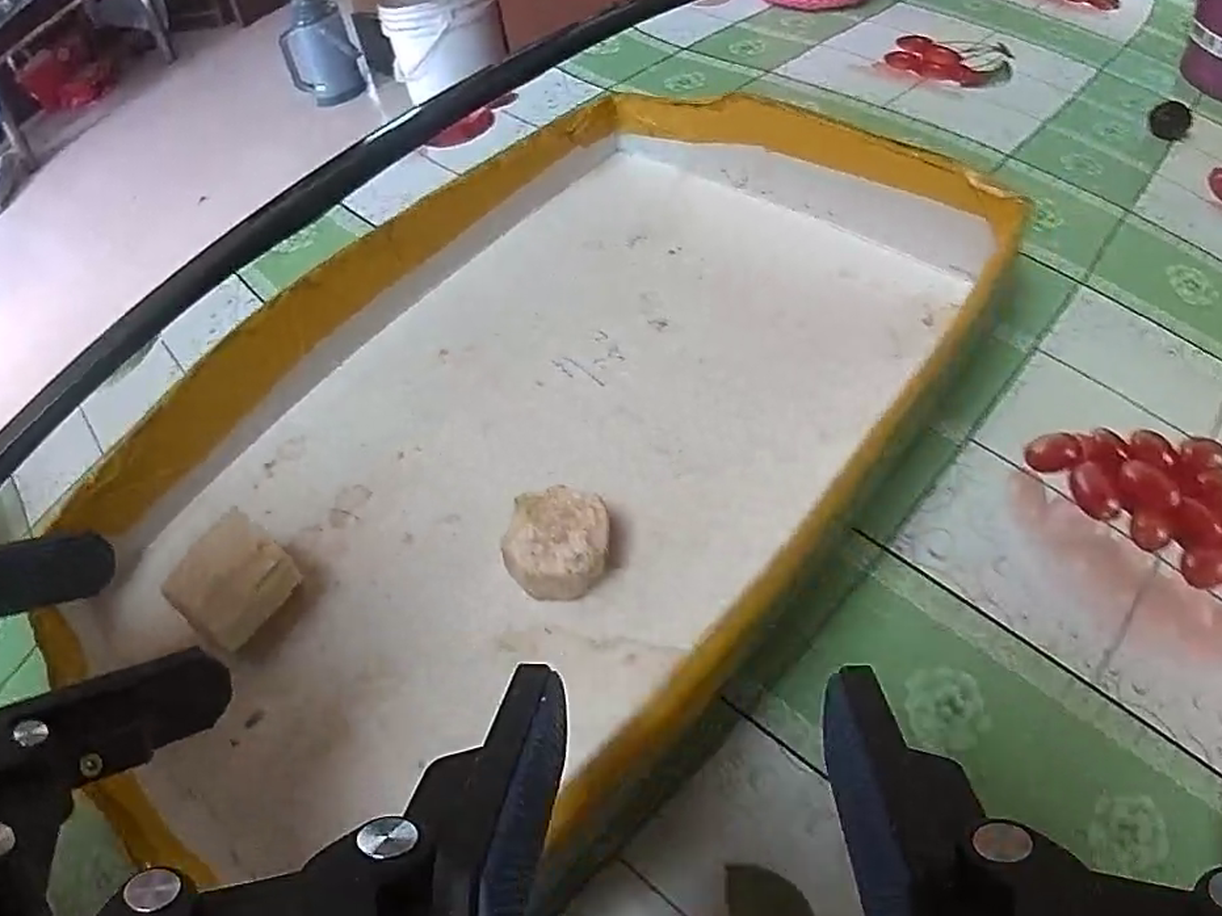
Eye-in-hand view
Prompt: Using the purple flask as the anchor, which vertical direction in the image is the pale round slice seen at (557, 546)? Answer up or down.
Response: Down

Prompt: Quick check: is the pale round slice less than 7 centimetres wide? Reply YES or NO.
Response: YES

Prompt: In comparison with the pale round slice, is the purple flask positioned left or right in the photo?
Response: Right

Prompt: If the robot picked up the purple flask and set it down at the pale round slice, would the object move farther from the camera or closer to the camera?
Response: Closer

